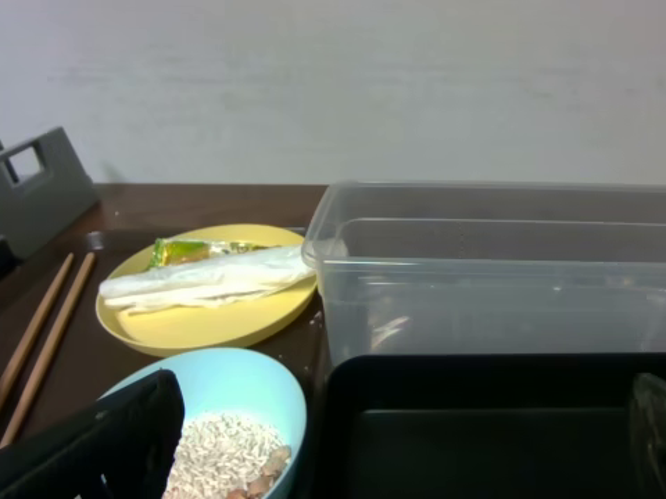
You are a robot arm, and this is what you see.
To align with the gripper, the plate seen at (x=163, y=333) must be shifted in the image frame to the right.
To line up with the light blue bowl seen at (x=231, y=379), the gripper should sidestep left.
